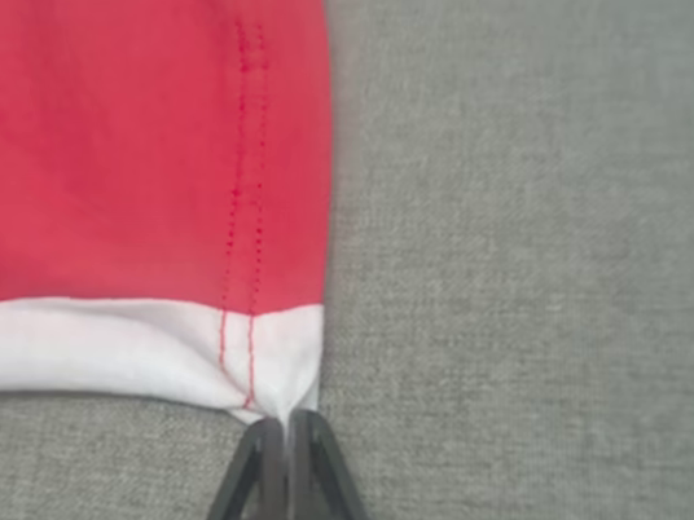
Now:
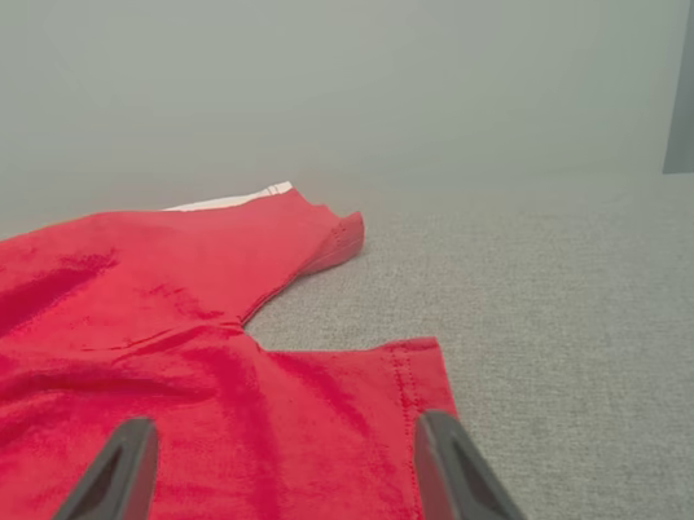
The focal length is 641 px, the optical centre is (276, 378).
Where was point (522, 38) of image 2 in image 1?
out of view
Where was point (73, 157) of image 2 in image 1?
out of view
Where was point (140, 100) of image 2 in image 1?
out of view
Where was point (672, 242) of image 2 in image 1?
out of view
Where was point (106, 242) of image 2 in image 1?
out of view
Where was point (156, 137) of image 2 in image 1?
out of view
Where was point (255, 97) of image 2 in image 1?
out of view
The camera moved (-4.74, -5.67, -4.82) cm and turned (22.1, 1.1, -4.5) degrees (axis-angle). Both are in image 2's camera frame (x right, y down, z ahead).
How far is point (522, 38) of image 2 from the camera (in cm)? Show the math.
In image 1: out of view, so can't triangulate
Estimated depth ~ 59.9 cm
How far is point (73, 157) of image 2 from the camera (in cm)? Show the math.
In image 1: out of view, so can't triangulate
Estimated depth ~ 79.0 cm
